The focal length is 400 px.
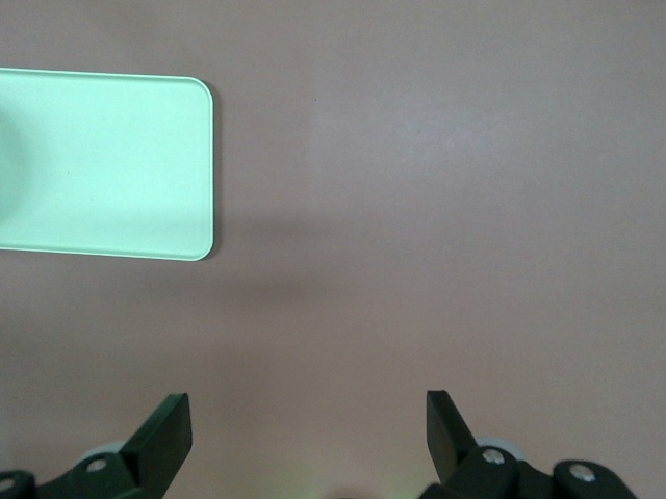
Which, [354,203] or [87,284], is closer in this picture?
[354,203]

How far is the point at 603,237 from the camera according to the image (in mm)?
586

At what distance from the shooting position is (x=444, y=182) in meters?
0.582

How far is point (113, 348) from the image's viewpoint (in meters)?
0.658

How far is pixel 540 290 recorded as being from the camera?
0.606m

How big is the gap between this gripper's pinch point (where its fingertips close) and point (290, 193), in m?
0.459

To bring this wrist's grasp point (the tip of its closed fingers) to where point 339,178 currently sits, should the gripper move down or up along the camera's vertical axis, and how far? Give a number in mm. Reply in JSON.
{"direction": "up", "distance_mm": 166}

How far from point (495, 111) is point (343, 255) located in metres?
0.296

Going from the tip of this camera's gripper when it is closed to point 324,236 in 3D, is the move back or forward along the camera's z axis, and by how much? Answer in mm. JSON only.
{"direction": "forward", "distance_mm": 442}

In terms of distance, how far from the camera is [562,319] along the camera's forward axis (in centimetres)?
61.3

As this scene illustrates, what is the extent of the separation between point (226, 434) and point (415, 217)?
478 mm

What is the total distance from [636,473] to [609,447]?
6.6cm

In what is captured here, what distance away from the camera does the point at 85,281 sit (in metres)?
0.638

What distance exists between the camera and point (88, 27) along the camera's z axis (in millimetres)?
563

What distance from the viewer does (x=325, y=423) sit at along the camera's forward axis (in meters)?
0.666

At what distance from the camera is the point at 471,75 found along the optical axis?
552mm

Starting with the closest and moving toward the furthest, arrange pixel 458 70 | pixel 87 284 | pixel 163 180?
pixel 458 70 < pixel 163 180 < pixel 87 284

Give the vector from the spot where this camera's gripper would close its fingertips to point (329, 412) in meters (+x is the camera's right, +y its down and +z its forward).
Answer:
(0.001, 0.206, 0.498)

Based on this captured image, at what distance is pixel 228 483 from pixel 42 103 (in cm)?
67.9

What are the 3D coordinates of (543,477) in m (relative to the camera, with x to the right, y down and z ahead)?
(0.053, 0.058, 0.102)

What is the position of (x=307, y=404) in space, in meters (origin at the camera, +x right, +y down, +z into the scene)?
(-0.046, 0.253, 0.661)

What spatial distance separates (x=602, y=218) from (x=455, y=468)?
1.956 ft

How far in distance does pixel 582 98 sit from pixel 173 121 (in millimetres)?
577

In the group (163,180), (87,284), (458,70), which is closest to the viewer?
(458,70)

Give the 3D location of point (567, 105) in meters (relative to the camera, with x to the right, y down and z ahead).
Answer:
(0.322, -0.202, 0.554)

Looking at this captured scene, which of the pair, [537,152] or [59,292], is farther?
[59,292]

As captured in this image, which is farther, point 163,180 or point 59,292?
point 59,292
